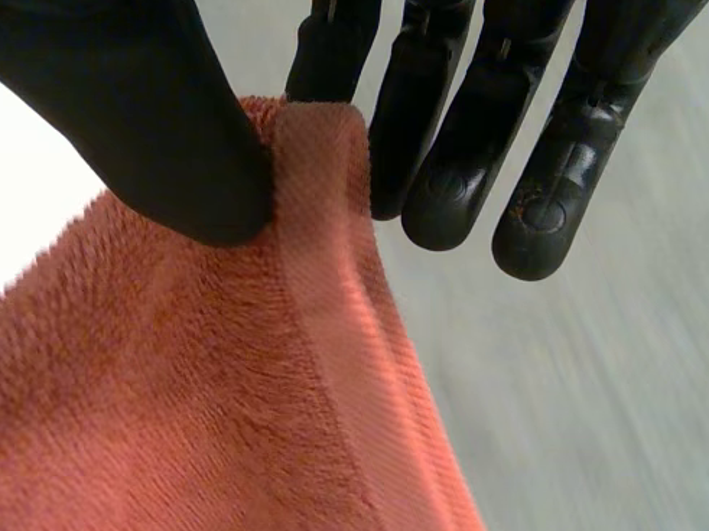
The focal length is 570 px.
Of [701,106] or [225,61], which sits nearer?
[701,106]

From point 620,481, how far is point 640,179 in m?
0.28

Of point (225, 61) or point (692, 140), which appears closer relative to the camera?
point (692, 140)

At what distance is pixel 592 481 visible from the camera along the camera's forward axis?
0.53 m

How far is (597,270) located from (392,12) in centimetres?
34.8

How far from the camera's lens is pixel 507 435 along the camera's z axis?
0.55 metres

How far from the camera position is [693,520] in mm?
507

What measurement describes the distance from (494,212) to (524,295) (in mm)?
87

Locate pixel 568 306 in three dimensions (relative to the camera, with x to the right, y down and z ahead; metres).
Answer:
(0.206, 0.040, 0.548)

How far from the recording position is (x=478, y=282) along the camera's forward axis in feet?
1.88

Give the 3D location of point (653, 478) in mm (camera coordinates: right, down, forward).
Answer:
(274, 195, 518)

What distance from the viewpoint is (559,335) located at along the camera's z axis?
548 millimetres

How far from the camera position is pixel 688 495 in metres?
0.51

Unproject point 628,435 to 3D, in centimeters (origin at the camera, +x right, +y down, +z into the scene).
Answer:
(25.5, 15.8, 52.6)

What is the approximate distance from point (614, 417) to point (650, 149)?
25.7 cm

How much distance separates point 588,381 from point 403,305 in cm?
19.2

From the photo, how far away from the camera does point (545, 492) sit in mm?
542

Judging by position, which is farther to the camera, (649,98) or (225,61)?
(225,61)

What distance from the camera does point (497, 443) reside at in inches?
21.90

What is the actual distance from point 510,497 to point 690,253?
0.941ft

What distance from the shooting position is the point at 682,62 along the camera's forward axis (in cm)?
53.6
